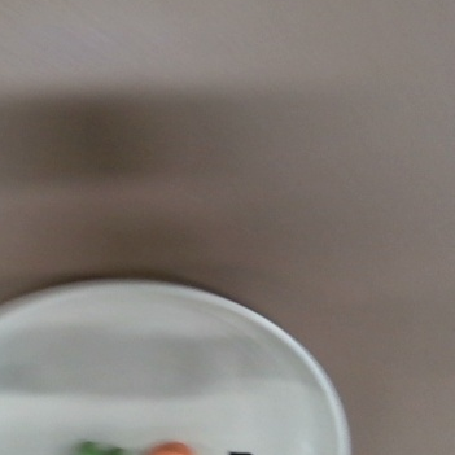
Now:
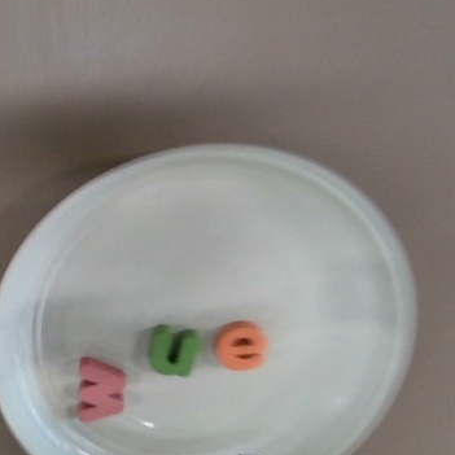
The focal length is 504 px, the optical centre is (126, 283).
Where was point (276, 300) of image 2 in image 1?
[213, 424]
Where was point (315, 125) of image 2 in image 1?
[263, 253]
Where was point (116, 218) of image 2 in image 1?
[42, 334]
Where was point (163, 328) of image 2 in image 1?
[90, 446]
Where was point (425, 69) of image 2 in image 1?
[382, 207]
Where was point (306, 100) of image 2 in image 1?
[254, 228]
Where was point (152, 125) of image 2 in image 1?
[87, 241]
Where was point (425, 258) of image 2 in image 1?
[373, 392]
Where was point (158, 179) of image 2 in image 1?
[88, 301]
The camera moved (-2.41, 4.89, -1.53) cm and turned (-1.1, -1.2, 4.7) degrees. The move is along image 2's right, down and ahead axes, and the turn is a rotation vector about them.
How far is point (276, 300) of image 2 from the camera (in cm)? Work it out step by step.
Match in image 1: (213, 424)
Lens distortion: small
With the camera's turn undone = (213, 424) rotated by (1.1, 1.2, -4.7) degrees = (234, 406)
Shift in y = 406 − 300 = 106 px
Pixels from centre = 406 − 283 = 123 px
Depth = (focal length × move down − pixels from centre × move ahead) ÷ shift = (504 × 4.89 − 123 × (-1.53)) ÷ 106 = (2464.56 − (-188.19)) ÷ 106 = 2652.75 ÷ 106 = 25.0 cm
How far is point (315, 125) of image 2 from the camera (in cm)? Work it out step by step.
Match in image 1: (263, 253)
Lens distortion: small
With the camera's turn undone = (263, 253) rotated by (1.1, 1.2, -4.7) degrees = (271, 231)
Shift in y = 231 − 125 = 106 px
Pixels from centre = 231 − 283 = -52 px
Depth = (focal length × move down − pixels from centre × move ahead) ÷ shift = (504 × 4.89 − (-52) × (-1.53)) ÷ 106 = (2464.56 − 79.56) ÷ 106 = 2385 ÷ 106 = 22.5 cm
